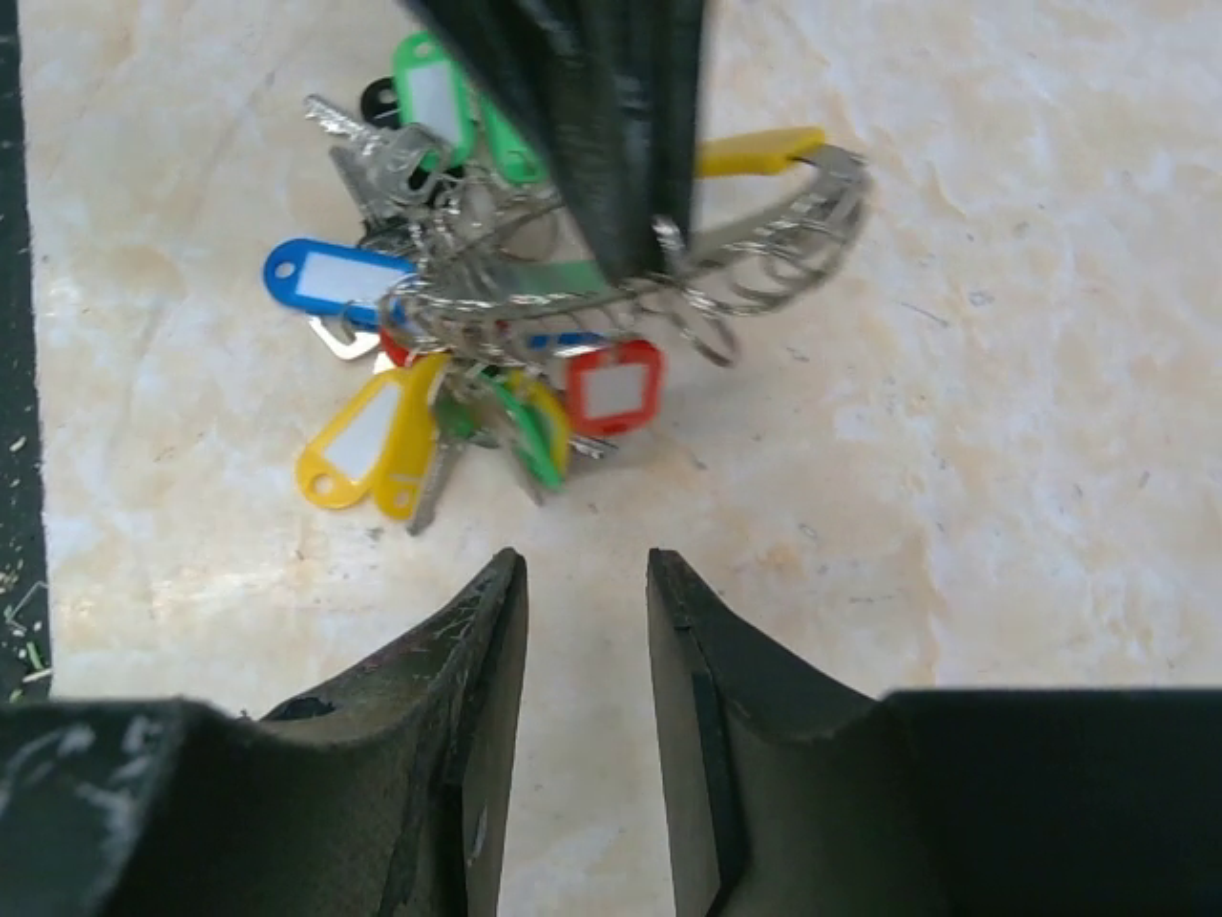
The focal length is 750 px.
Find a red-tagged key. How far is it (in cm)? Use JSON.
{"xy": [613, 383], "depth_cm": 16.5}
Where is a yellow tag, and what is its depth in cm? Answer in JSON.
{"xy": [409, 453], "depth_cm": 20.7}
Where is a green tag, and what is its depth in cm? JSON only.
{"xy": [430, 85], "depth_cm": 24.6}
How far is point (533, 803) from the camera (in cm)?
21.1
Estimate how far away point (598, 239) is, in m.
0.131
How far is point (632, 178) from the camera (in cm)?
11.7
